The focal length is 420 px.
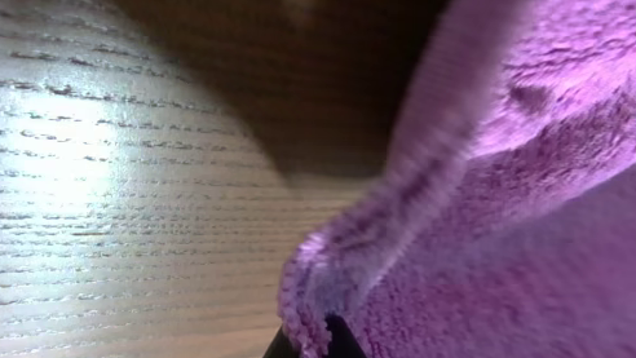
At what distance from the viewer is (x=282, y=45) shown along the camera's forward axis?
0.079 metres

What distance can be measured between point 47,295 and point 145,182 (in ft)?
0.143

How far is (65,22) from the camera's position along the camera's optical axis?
0.062m

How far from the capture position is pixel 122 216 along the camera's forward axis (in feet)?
0.306

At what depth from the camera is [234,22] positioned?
0.238ft

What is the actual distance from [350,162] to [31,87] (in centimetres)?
7.1

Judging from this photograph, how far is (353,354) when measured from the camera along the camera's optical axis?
0.237ft

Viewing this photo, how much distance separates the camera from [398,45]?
89mm

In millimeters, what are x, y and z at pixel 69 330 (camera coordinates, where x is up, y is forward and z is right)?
(-43, 115, -71)

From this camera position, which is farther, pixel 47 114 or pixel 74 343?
pixel 74 343

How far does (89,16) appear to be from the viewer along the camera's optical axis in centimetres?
6.3

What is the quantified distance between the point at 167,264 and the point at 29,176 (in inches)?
1.69

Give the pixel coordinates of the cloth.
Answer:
(535,213)

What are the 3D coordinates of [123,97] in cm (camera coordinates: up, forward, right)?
(1.5, 7.4, -3.5)

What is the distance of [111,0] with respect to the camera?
0.206ft

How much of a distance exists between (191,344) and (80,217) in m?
0.077

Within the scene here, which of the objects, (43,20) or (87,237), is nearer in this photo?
(43,20)

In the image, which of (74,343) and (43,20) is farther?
(74,343)
